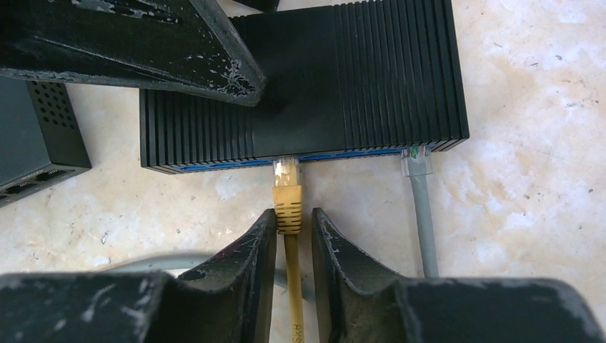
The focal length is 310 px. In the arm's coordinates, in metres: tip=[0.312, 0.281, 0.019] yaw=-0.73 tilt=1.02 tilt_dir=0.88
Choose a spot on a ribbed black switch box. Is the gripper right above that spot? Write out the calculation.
Ribbed black switch box: at (43, 150)
Where the gripper would land: (295, 216)
Gap right in the picture ≈ -0.114 m
Gap up in the picture ≈ 0.030 m
Picture right, in the arm's axes = (cos(yaw), sin(yaw)) = (cos(-0.73), sin(-0.73)) = (0.745, -0.667)
Picture up, in the arm's axes = (-sin(yaw), cos(yaw)) = (0.667, 0.745)
Move = gap right × picture right + gap up × picture up = -0.114 × (0.745, -0.667) + 0.030 × (0.667, 0.745) = (-0.065, 0.098) m
Target = tip + move = (0.312, 0.281) + (-0.065, 0.098) = (0.247, 0.379) m
Distance to move = √((-0.065)² + 0.098²) = 0.118 m
Lined up (within 0.02 m)? 0.118 ≥ 0.02, so no
